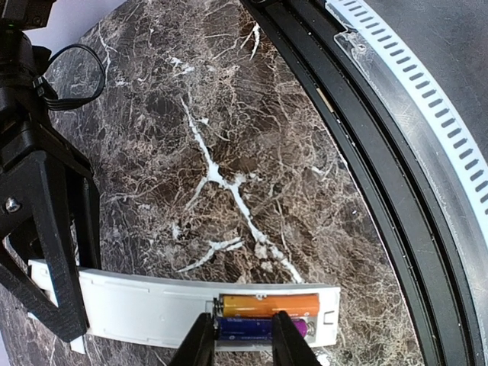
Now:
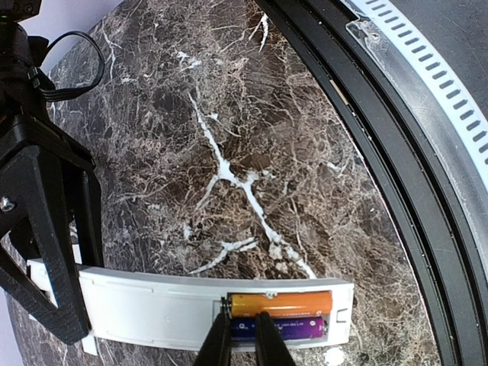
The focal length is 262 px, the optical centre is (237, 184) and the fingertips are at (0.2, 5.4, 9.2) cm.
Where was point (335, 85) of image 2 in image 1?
[322, 94]
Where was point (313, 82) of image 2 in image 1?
[300, 90]
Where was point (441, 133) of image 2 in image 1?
[423, 140]
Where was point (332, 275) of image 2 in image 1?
[316, 274]
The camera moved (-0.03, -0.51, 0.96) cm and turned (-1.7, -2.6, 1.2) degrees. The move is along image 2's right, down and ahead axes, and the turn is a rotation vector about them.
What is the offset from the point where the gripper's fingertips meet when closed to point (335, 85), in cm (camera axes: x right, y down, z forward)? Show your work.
In image 1: (322, 94)
Lens distortion: too large to triangulate
Depth ≈ 21.2 cm
Right of the camera ≈ 8.8 cm
Down from the camera ≈ -8.8 cm
Offset = (right, down, depth) - fingertips = (8.8, -8.8, 21.2) - (0.2, 5.4, 9.2) = (8.6, -14.2, 12.0) cm
Between the fingers? no
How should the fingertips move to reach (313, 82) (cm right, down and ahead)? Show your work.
In image 1: (300, 90)
Lens distortion: too large to triangulate
Depth ≈ 22.0 cm
Right of the camera ≈ 6.9 cm
Down from the camera ≈ -9.2 cm
Offset = (right, down, depth) - fingertips = (6.9, -9.2, 22.0) - (0.2, 5.4, 9.2) = (6.7, -14.6, 12.8) cm
Between the fingers? no
